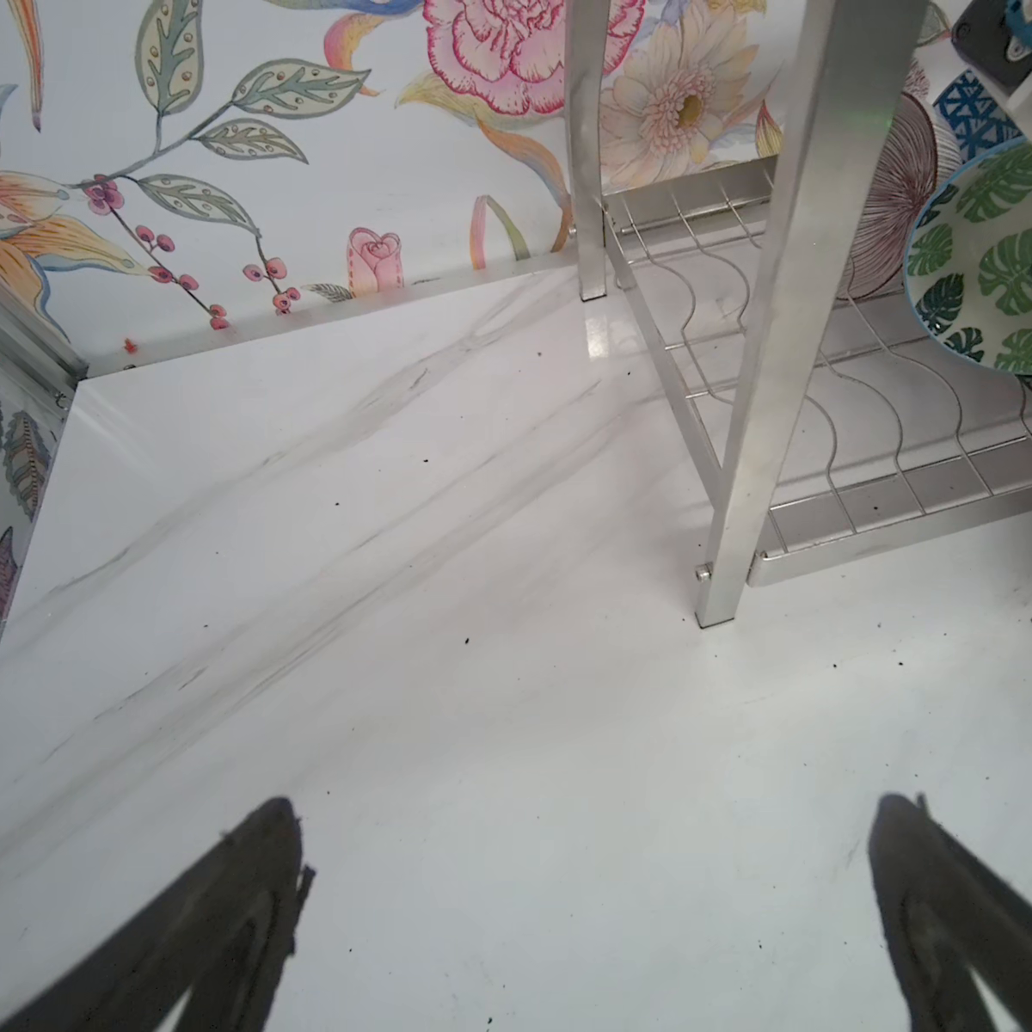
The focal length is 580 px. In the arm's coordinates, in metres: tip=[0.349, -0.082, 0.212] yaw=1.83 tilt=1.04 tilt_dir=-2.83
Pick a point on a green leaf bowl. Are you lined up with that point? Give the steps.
Green leaf bowl: at (999, 217)
Going straight down, the gripper lands at: (619, 880)
Offset right in the picture ≈ 0.218 m
Offset up in the picture ≈ 0.279 m
Picture right, in the arm's axes = (cos(yaw), sin(yaw)) = (cos(1.83), sin(1.83)) = (-0.256, 0.967)
Picture up, in the arm's axes = (-sin(yaw), cos(yaw)) = (-0.967, -0.256)
Move = offset right × picture right + offset up × picture up = 0.218 × (-0.256, 0.967) + 0.279 × (-0.967, -0.256) = (-0.326, 0.139) m
Goal = tip + move = (0.349, -0.082) + (-0.326, 0.139) = (0.023, 0.057) m
Length of the move = √((-0.326)² + 0.139²) = 0.354 m
Lined up (within 0.02 m)? 0.354 ≥ 0.02, so no
